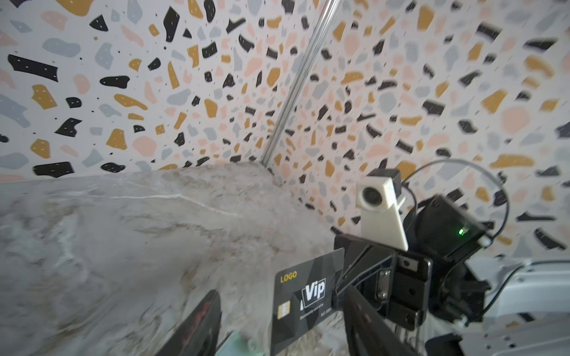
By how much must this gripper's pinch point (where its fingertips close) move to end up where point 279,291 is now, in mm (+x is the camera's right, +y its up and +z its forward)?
(0, -12, 37)

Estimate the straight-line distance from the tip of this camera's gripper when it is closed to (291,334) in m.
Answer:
0.07

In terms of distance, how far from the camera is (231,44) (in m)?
0.54

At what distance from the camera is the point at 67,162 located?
1.429 feet

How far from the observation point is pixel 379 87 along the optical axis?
2.164 ft

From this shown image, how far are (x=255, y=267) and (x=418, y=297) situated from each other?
344mm

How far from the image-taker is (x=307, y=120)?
81.6 centimetres

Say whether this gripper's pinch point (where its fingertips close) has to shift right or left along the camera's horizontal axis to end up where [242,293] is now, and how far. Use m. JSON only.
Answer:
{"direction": "left", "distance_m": 0.077}

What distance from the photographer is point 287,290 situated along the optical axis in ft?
0.44

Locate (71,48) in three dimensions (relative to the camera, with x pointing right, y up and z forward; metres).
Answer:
(-0.362, 0.226, 0.348)

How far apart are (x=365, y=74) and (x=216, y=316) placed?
0.78m

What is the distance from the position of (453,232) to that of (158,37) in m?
0.60

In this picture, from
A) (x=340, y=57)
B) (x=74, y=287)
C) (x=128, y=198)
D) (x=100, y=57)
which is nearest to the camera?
(x=74, y=287)

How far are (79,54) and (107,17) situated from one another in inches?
3.09

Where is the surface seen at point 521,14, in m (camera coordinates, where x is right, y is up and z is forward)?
(0.570, 0.386, 0.480)

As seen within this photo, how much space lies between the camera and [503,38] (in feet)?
1.64

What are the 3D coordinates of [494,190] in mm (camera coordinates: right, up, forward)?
(575, -7, 540)

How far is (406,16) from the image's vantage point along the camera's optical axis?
0.59 meters

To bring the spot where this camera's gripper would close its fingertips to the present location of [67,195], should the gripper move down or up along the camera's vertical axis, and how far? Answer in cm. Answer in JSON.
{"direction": "up", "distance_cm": 3.6}

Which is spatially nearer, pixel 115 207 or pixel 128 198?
pixel 115 207

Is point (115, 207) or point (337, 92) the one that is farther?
point (337, 92)

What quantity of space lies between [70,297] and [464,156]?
90.1cm

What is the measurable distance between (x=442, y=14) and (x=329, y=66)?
32.6 cm

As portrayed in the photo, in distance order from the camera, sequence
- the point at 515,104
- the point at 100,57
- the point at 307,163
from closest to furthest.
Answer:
the point at 100,57, the point at 515,104, the point at 307,163

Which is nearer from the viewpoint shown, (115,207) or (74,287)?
(74,287)

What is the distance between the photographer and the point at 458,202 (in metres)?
0.59

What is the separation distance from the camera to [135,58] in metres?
0.42
